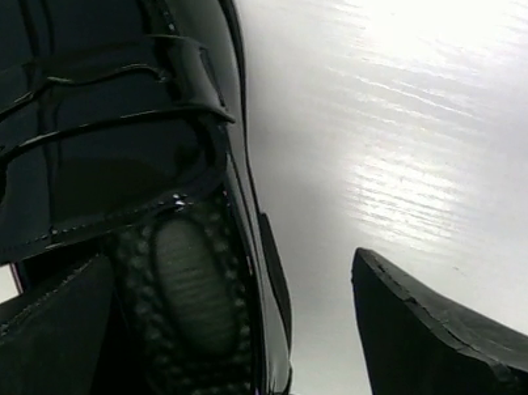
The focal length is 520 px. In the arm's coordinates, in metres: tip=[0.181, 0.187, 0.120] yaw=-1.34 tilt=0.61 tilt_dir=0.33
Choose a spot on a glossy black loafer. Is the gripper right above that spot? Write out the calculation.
Glossy black loafer: pixel (91, 9)
Where the gripper would land: (252, 184)
Offset right in the image ≈ -0.049 m
Offset up in the image ≈ 0.073 m
Image right, in the arm's axes = (cos(yaw), sin(yaw)) = (cos(-1.34), sin(-1.34)) = (0.229, -0.973)
Image up, in the arm's axes = (-sin(yaw), cos(yaw)) = (0.973, 0.229)
Move = offset right × image right + offset up × image up = -0.049 × (0.229, -0.973) + 0.073 × (0.973, 0.229) = (0.060, 0.064) m
Goal = tip + move = (0.181, 0.187) + (0.060, 0.064) = (0.241, 0.251) m
Length of the move = √(0.060² + 0.064²) = 0.088 m
Lined up (within 0.02 m)? 0.088 ≥ 0.02, so no
